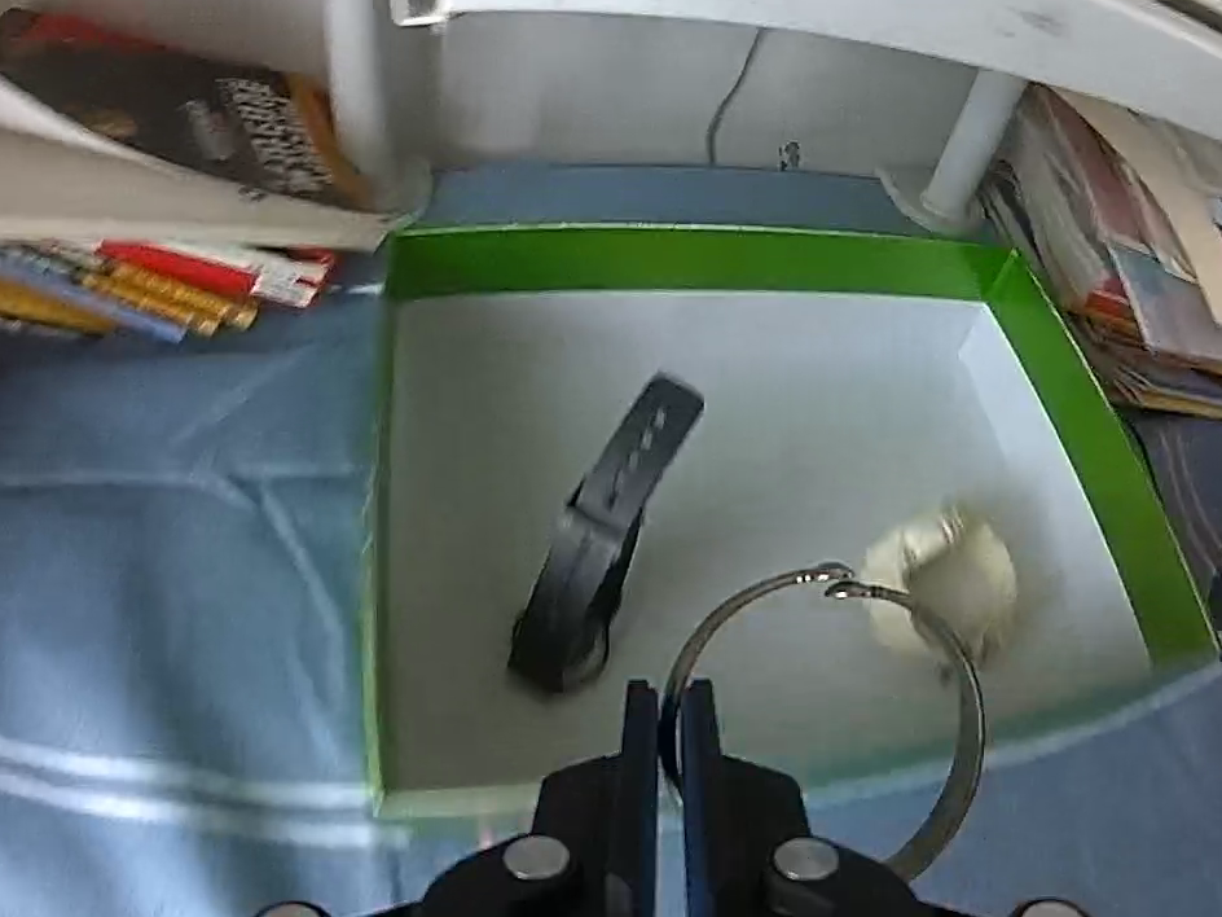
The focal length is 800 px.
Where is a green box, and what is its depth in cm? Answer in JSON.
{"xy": [1090, 402], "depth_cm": 29.2}
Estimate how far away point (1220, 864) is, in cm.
25.6
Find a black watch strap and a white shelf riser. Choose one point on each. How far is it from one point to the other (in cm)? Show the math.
Black watch strap: pixel (606, 545), depth ≈ 22.2 cm
White shelf riser: pixel (792, 1), depth ≈ 12.4 cm
Difference in the image plane ≈ 11.1 cm
Depth difference = 22.2 - 12.4 = 9.8 cm
Total distance = sqrt(difference in the image plane^2 + depth difference^2) = sqrt(11.1^2 + 9.8^2) = 14.8 cm
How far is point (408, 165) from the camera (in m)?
0.403
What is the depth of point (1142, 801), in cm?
27.0
